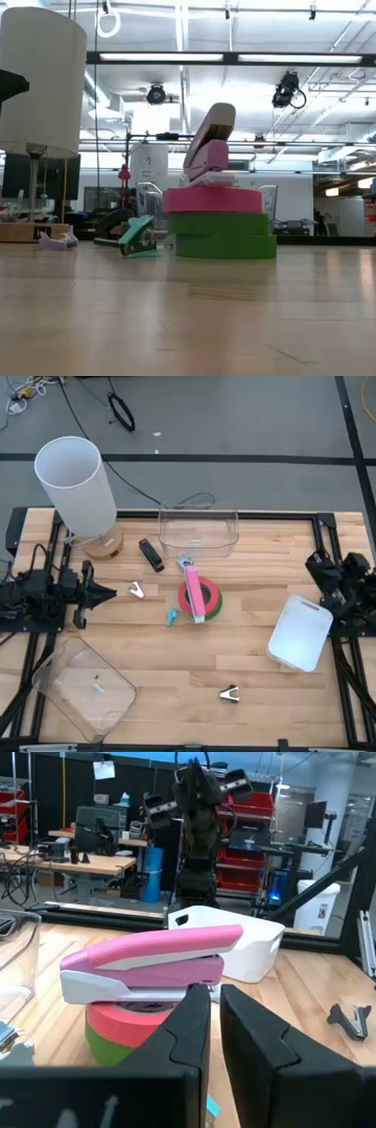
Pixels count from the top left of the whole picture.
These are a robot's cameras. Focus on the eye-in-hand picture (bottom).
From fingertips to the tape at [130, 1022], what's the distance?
21 centimetres
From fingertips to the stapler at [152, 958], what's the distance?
20 centimetres
